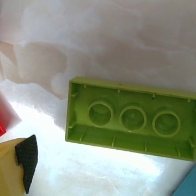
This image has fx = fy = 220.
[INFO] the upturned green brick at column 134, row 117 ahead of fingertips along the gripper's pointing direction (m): 0.018
